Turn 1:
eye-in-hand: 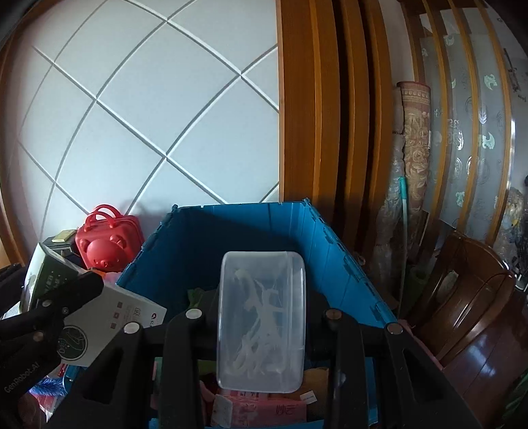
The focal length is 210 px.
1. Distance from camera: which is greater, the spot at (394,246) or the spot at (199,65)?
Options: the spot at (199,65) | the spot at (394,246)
the spot at (394,246)
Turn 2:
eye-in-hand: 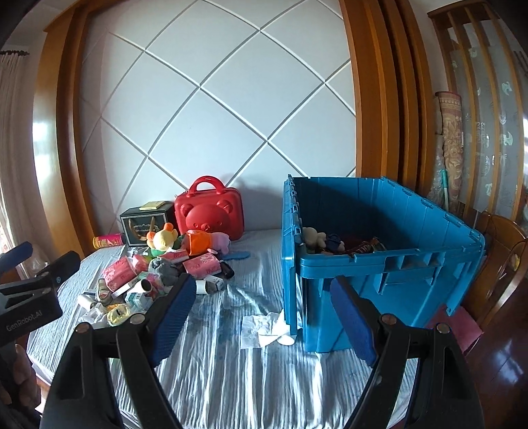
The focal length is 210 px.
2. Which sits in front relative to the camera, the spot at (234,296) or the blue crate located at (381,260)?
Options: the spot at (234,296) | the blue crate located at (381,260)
the blue crate located at (381,260)
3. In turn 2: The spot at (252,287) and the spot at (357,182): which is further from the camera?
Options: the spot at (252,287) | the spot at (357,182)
the spot at (357,182)
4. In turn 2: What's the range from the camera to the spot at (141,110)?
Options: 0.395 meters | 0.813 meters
0.813 meters
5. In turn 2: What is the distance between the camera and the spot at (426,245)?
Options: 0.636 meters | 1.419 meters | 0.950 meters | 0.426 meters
0.426 meters
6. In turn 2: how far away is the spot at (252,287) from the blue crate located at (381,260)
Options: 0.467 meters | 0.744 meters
0.467 meters
